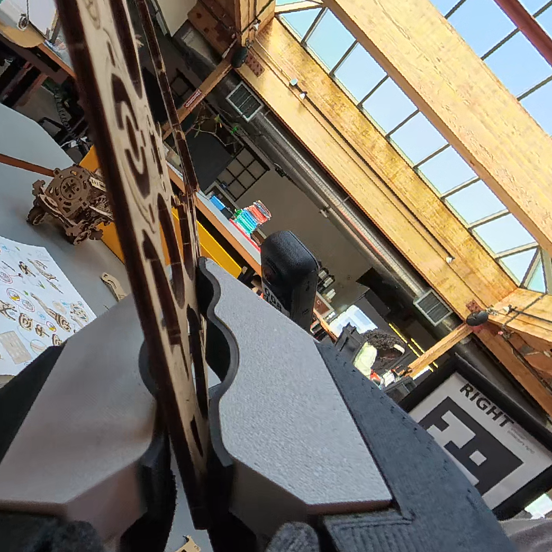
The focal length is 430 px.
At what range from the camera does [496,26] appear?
18.122 feet

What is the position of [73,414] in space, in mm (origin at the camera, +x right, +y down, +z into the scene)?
(-38, 26, 71)

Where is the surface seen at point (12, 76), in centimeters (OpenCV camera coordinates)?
(-177.8, -131.0, 263.3)

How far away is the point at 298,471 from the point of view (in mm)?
69

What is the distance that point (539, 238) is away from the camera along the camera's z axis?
4.612 meters

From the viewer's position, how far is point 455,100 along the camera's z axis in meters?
4.469

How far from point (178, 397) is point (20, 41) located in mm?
447

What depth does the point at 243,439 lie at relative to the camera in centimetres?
7.2

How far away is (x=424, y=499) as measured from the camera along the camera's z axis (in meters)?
0.068

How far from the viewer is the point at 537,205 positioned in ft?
14.855

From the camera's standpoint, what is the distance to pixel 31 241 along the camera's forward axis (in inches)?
15.01

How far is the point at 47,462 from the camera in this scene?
0.203 feet

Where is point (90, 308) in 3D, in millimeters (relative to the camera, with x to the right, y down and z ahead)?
(-184, 34, 383)
